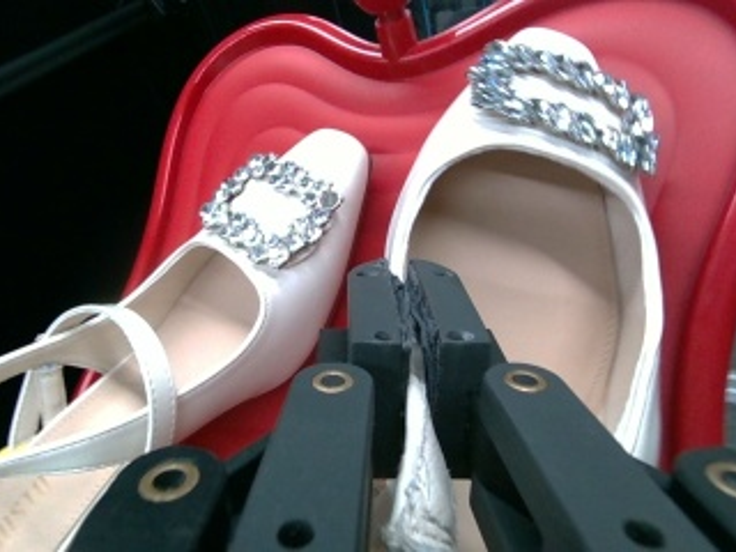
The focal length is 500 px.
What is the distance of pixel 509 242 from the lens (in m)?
0.174

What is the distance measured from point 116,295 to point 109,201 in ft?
0.722

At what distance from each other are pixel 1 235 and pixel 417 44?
3.392 ft

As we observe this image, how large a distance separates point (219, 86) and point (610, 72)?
0.206 metres

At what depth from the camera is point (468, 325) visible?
0.278 feet

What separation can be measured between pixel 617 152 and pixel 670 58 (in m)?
0.060

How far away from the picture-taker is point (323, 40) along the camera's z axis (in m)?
0.252

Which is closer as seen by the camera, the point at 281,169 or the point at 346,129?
the point at 281,169

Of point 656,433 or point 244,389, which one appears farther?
point 244,389

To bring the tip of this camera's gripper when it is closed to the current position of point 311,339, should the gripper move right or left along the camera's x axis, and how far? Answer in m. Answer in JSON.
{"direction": "left", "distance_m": 0.029}

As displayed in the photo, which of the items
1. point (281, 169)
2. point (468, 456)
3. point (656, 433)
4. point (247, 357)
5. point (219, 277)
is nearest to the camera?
point (468, 456)

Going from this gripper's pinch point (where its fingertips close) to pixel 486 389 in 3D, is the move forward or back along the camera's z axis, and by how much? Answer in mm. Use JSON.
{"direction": "back", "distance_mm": 40}

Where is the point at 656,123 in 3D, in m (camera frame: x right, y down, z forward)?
(0.098, -0.052, 0.171)

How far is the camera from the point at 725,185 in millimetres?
156

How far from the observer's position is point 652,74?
0.176 metres

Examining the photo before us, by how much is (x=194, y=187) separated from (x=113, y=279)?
100.8 cm

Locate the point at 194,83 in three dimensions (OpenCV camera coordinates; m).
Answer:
(-0.102, -0.112, 0.289)

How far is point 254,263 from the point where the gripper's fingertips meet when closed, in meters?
0.085

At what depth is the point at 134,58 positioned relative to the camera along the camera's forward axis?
1104 millimetres

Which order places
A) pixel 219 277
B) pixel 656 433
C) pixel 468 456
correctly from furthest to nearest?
pixel 219 277
pixel 656 433
pixel 468 456

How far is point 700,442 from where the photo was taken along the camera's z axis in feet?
0.464

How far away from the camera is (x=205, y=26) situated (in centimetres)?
118.3

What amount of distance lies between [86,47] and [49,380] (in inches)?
41.68

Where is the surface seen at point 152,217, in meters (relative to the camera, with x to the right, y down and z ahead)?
(-0.121, -0.033, 0.277)

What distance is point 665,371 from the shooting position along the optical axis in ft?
0.500

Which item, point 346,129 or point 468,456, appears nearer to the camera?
point 468,456

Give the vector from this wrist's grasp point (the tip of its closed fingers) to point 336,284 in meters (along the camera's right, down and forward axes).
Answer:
(-0.019, -0.003, 0.084)
